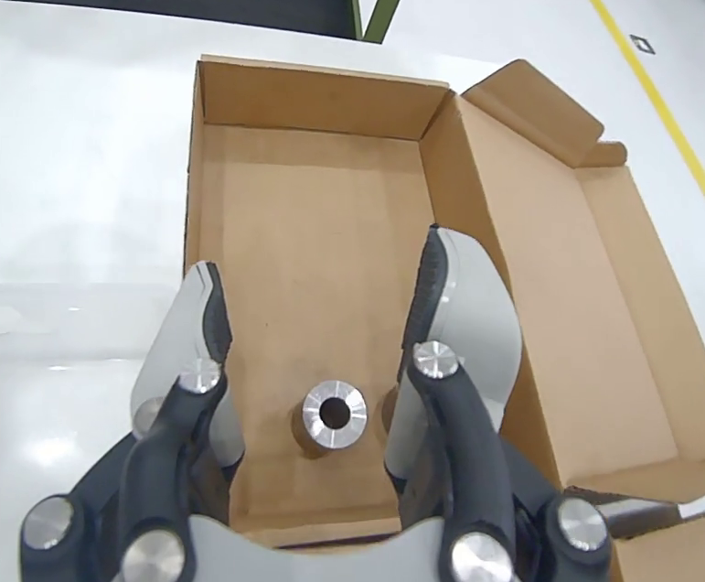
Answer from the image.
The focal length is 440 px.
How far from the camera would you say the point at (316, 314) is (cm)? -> Around 33cm.
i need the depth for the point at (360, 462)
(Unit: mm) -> 298mm, roughly.
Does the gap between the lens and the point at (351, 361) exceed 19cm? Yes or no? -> Yes
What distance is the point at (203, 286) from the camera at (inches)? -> Looks like 4in.
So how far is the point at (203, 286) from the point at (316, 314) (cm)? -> It comes to 22cm.
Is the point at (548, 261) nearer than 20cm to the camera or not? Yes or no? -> No
